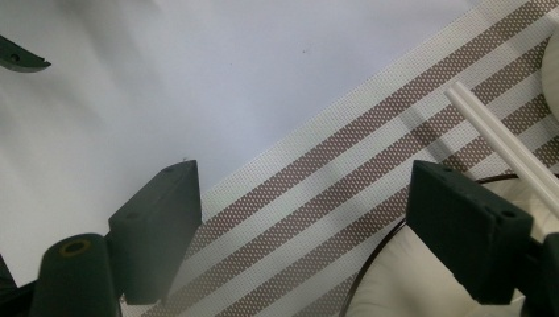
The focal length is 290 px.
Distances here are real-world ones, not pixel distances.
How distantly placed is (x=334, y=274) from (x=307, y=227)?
28 mm

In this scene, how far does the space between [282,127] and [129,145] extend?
0.092m

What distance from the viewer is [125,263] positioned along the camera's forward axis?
64mm

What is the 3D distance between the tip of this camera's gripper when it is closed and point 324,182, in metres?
0.051

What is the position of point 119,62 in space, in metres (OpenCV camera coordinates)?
(-0.098, -0.059, 0.176)

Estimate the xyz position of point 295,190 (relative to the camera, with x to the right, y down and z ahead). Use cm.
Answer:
(1.0, 1.8, 16.0)

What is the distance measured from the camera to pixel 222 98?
0.169 metres

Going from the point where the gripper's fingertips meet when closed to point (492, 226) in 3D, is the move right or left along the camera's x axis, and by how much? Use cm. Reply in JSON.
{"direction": "right", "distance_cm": 3.9}

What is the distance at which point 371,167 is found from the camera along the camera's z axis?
158mm

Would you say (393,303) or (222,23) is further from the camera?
(222,23)

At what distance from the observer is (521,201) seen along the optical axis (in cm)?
13.1

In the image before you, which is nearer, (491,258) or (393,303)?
(491,258)

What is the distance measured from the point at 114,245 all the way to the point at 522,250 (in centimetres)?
9.1

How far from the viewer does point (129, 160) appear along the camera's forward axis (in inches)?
6.67

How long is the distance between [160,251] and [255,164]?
96mm

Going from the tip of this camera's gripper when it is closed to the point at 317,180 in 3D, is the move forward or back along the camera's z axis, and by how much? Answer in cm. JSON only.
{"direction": "forward", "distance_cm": 4.8}

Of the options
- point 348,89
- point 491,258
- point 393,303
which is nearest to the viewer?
point 491,258

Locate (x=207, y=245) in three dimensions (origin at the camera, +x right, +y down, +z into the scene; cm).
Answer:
(-4.0, 4.9, 16.1)

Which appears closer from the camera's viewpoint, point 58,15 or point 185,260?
point 185,260

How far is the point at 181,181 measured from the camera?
81 millimetres

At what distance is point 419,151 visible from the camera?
15.8 cm

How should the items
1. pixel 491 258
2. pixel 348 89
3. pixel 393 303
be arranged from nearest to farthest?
1. pixel 491 258
2. pixel 393 303
3. pixel 348 89

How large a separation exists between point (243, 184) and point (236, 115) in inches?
1.58

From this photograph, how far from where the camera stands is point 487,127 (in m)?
0.121

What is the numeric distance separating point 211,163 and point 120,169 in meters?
0.055

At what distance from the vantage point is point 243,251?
15.9 cm

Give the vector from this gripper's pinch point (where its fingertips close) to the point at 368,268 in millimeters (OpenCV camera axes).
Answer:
(29, 41, 9)
